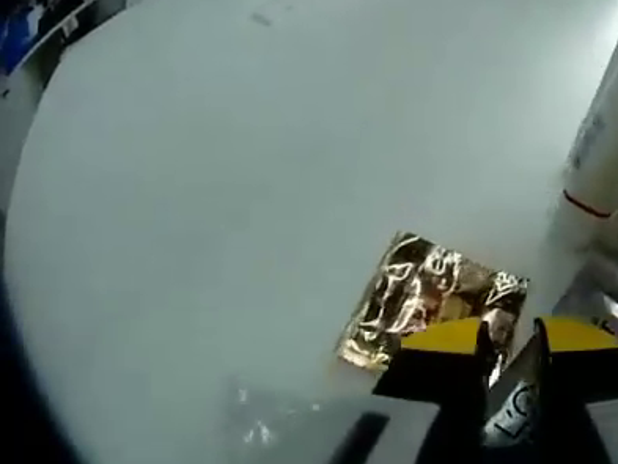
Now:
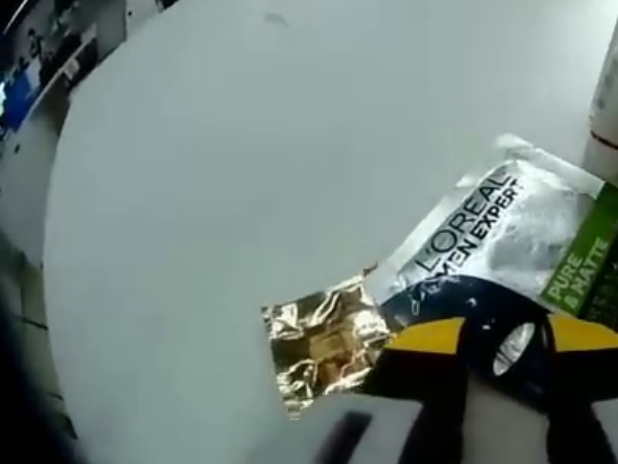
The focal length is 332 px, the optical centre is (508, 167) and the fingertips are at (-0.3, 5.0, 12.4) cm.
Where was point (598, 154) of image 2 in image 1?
[569, 216]
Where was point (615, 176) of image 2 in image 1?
[586, 242]
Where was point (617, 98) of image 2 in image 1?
[596, 158]
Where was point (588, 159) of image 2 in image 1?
[558, 219]
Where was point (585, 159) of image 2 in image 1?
[555, 219]
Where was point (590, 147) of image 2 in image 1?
[561, 207]
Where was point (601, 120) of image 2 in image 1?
[575, 180]
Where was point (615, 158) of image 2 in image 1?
[587, 222]
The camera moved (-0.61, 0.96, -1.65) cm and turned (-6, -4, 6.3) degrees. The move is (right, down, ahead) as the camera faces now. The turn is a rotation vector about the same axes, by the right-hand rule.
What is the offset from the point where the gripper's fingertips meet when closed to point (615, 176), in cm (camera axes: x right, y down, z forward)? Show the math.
Same point in image 1: (586, 242)
Lens distortion: too large to triangulate
Estimated depth ≈ 17.0 cm
Right of the camera ≈ 5.7 cm
Down from the camera ≈ 0.5 cm
Offset = (right, down, depth) − fingertips = (5.7, 0.5, 17.0) − (-0.3, 5.0, 12.4) = (6.0, -4.5, 4.6) cm
Between the fingers? no
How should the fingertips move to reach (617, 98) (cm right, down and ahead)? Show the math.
Same point in image 1: (596, 158)
Lens distortion: too large to triangulate
Estimated depth ≈ 13.4 cm
Right of the camera ≈ 4.6 cm
Down from the camera ≈ -2.9 cm
Offset = (right, down, depth) − fingertips = (4.6, -2.9, 13.4) − (-0.3, 5.0, 12.4) = (4.9, -7.9, 1.0) cm
Between the fingers? no
